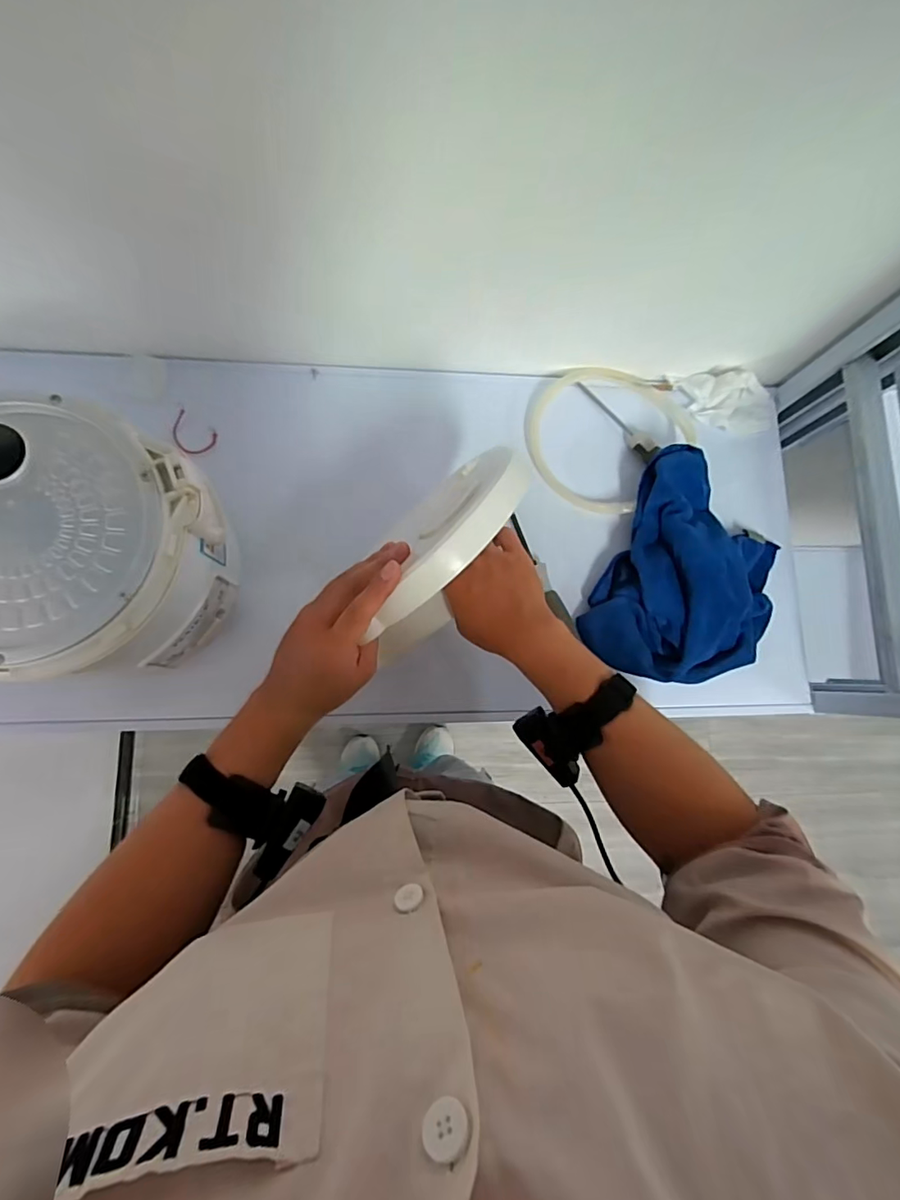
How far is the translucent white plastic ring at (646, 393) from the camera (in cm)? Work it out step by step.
Endpoints: (526, 409), (634, 507)
Real span ≈ 17.0 cm
Span in the image = sqrt((634 - 526)^2 + (507 - 409)^2) = 146 px
Focal length ≈ 520 px
Depth = focal length * real span / span in the image = 520 * 17.0 / 146 = 60.5 cm
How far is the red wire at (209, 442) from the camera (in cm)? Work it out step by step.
Endpoints: (174, 419), (215, 447)
Real span ≈ 5.4 cm
Span in the image = sqrt((215 - 174)^2 + (447 - 419)^2) = 50 px
Depth = focal length * real span / span in the image = 520 * 5.4 / 50 = 56.2 cm
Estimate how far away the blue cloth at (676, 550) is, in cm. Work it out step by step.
Endpoints: (703, 451), (607, 664)
Real span ≈ 25.5 cm
Span in the image = sqrt((703 - 607)^2 + (664 - 451)^2) = 234 px
Depth = focal length * real span / span in the image = 520 * 25.5 / 234 = 56.7 cm
